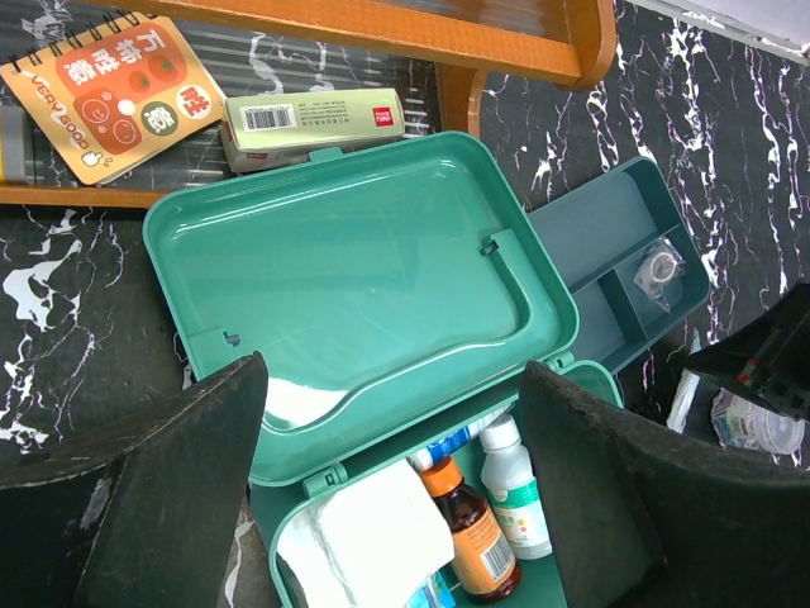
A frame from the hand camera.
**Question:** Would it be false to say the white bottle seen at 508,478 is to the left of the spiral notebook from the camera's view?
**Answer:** Yes.

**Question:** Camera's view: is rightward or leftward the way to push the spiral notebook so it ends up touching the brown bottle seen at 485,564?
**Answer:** Rightward.

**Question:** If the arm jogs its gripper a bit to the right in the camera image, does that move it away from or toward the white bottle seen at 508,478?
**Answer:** Toward.

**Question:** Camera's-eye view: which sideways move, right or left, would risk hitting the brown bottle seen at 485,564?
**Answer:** Right.

